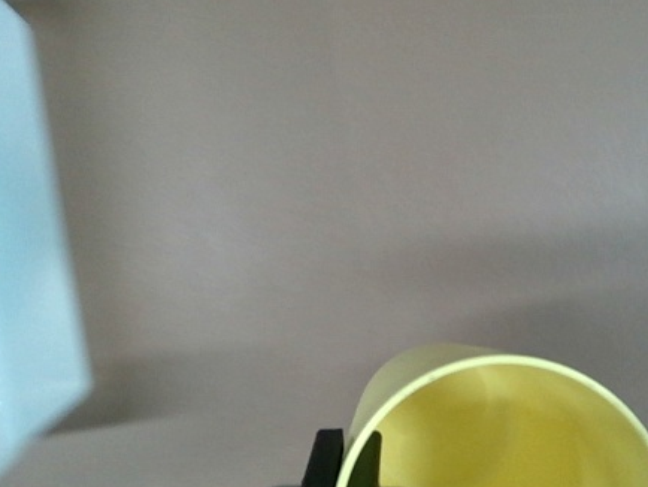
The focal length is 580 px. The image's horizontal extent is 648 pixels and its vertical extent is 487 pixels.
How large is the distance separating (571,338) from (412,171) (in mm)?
138

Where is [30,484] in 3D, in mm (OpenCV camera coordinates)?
(-167, 138, 341)

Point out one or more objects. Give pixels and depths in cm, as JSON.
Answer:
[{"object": "cup", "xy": [527, 477], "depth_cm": 18.0}]

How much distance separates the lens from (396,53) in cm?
33.9

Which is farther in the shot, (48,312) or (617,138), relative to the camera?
(617,138)

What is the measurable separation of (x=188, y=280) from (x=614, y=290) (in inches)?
9.90

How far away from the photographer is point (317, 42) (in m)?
0.341

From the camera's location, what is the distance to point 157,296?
0.341 metres

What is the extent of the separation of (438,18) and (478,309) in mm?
173

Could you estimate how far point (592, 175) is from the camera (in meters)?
0.333

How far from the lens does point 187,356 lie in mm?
339

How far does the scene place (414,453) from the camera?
0.201 meters

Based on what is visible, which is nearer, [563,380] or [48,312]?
[563,380]

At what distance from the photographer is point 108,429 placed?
34.0 centimetres

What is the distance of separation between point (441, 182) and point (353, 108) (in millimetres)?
67

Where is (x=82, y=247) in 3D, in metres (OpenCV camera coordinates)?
(-0.136, 0.003, 0.343)

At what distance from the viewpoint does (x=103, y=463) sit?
1.114 feet
